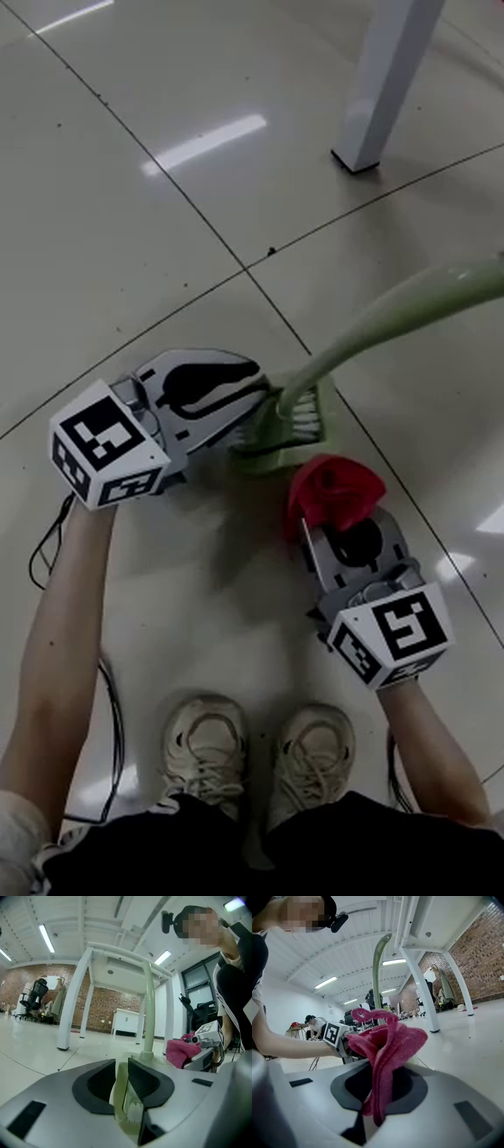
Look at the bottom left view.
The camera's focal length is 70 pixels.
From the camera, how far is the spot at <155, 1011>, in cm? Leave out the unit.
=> 318.2
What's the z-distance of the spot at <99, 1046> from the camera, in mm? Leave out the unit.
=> 549
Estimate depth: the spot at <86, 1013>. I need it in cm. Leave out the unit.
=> 79.0
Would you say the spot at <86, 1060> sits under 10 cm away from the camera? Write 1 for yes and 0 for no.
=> 0
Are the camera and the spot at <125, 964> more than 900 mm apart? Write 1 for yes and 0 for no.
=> 0
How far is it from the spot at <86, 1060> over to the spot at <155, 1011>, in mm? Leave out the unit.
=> 3323
